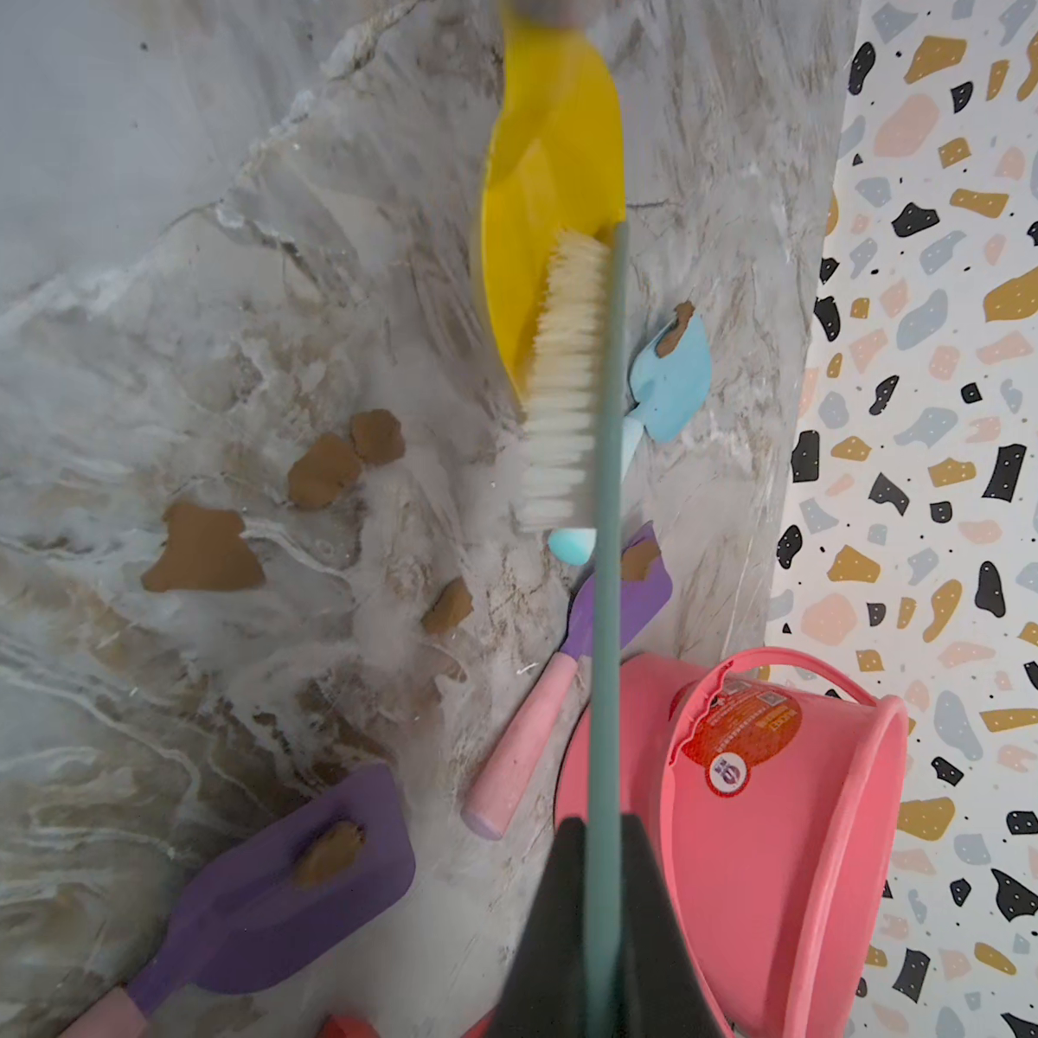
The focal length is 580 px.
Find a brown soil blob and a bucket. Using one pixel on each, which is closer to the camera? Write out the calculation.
Brown soil blob: at (206, 560), depth ≈ 20.3 cm
Bucket: at (765, 769), depth ≈ 31.8 cm
Comparison: 20.3 < 31.8
Closer: brown soil blob
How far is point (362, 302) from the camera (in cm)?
23.5
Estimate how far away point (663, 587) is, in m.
0.419
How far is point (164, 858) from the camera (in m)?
0.209
